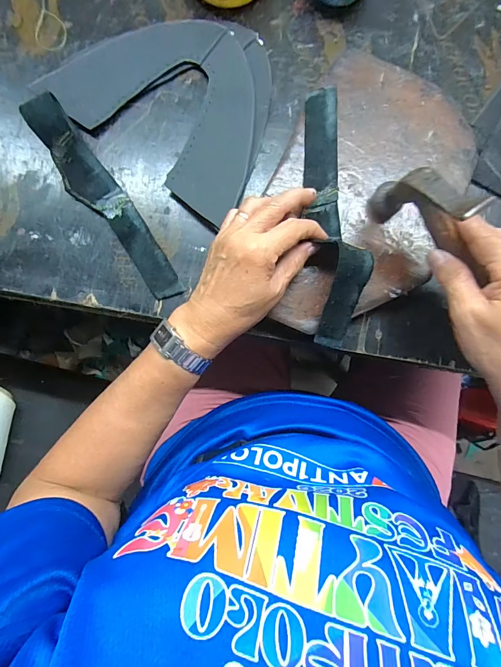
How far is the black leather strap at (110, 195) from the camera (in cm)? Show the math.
Edges: (28, 100), (173, 296)
Physical size ≈ 22.8 cm
Apparent size = √((173 - 28)² + (296 - 100)²) = 244 px
Focal length ≈ 350 px
Depth = focal length × physical size / apparent size = 350 × 22.8 / 244 = 32.7 cm
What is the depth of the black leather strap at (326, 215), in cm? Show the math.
Edges: (316, 90), (341, 339)
Physical size ≈ 23.2 cm
Apparent size = √((341 - 316)² + (339 - 90)²) = 250 px
Depth = focal length × physical size / apparent size = 350 × 23.2 / 250 = 32.5 cm
